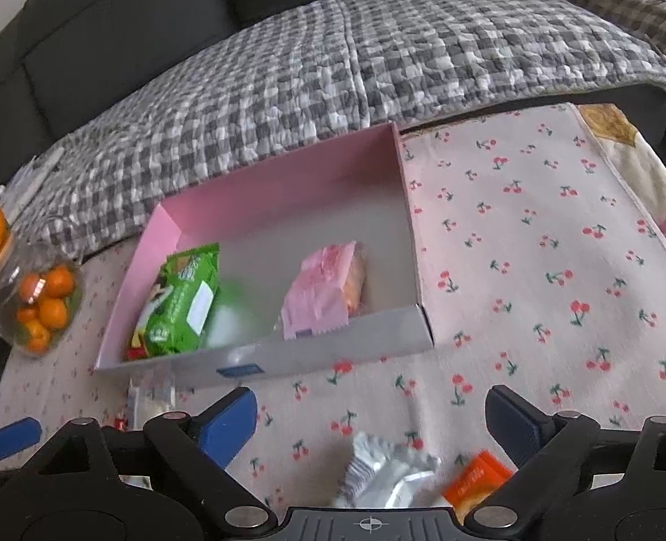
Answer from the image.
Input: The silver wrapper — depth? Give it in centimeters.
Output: 20.1 centimetres
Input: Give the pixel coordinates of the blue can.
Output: No blue can in view
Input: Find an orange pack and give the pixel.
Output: column 477, row 480
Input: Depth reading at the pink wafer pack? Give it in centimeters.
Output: 23.5 centimetres
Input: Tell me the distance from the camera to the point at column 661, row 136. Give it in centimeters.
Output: 35.7 centimetres
